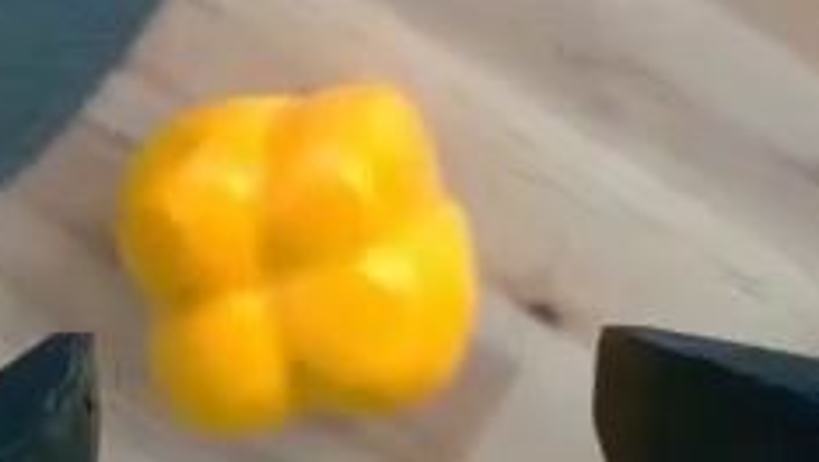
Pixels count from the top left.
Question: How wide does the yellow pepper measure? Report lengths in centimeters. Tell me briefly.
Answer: Around 6.7 centimeters, I'd say.

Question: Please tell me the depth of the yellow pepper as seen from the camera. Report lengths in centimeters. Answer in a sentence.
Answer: Its depth is about 21.0 centimeters.

